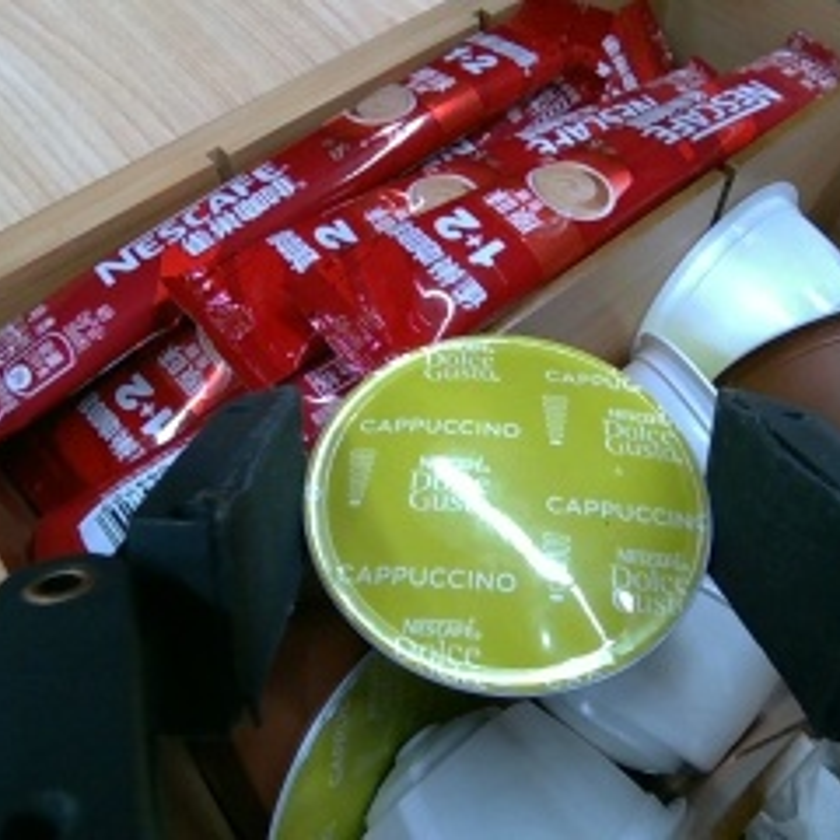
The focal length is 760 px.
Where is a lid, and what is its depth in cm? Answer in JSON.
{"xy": [509, 523], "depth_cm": 8.5}
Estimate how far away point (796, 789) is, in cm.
9.4
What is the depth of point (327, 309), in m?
0.120
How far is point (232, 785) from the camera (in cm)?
11.2
